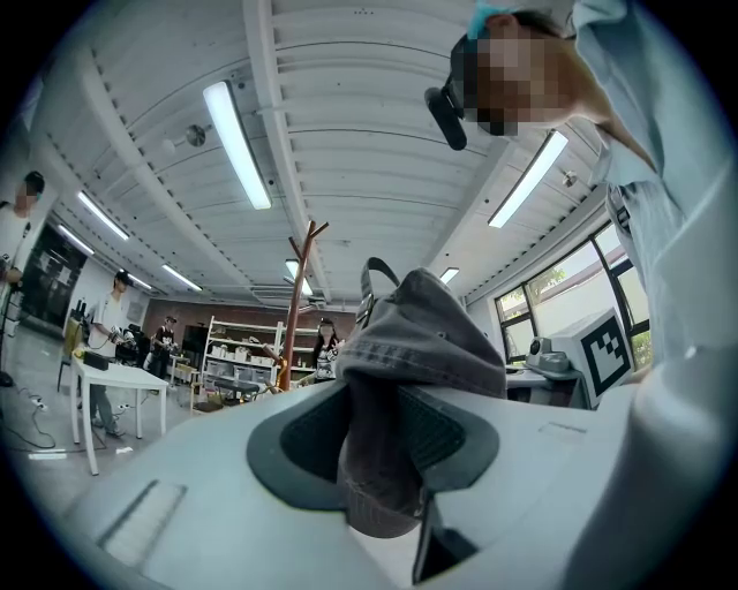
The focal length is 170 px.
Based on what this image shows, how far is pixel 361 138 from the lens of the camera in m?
1.260

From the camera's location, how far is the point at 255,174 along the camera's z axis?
1164 millimetres

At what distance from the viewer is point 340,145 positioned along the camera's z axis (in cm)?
131.6

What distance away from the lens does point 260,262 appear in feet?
10.098

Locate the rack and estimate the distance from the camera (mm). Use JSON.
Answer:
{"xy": [296, 294], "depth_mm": 582}

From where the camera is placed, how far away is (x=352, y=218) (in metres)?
2.171

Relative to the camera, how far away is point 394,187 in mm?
1736

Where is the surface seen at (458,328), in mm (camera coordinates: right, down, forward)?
(59, 23, 105)

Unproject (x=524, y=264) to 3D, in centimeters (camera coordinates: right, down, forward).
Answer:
(298.5, -55.3, 266.3)

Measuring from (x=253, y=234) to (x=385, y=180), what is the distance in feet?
6.994

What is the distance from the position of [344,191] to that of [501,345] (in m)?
4.406

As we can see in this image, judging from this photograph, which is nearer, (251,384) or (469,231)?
(469,231)

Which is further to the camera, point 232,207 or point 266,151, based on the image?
point 232,207

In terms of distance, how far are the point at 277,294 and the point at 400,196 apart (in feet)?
11.641

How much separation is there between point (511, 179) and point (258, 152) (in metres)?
2.705

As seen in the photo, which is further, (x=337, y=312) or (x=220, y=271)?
(x=337, y=312)

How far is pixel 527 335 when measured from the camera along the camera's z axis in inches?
115.97

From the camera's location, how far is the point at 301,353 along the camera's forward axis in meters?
3.804

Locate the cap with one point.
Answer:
(415,345)
